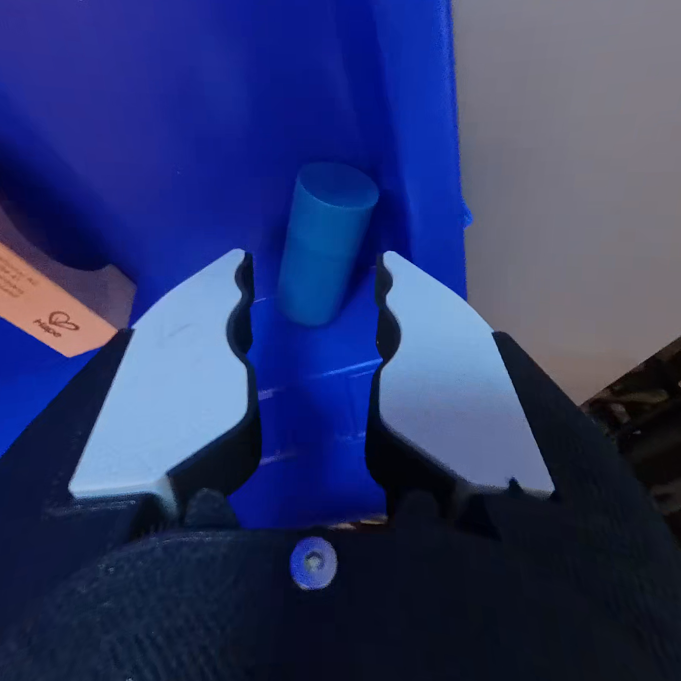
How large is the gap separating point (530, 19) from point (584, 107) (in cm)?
4.3

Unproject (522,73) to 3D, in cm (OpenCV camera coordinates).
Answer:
(6.2, -9.3, 13.2)

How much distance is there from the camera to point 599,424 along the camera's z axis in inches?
80.84

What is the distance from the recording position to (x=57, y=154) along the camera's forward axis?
0.126 meters

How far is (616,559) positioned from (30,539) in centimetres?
7.9

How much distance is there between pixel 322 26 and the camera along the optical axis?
0.356ft

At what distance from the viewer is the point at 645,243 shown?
0.695 ft

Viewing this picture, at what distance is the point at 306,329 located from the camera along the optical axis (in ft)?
0.608

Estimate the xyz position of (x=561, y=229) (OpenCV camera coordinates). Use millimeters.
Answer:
(104, -55, 195)

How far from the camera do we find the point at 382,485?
8.3 centimetres

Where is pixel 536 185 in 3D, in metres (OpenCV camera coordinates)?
(0.083, -0.068, 0.172)

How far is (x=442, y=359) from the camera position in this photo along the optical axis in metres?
0.088

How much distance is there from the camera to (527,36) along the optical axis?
12.2cm

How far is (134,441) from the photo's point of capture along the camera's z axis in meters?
0.069

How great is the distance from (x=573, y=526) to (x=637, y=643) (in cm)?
1.3

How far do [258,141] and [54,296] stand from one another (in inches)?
3.62
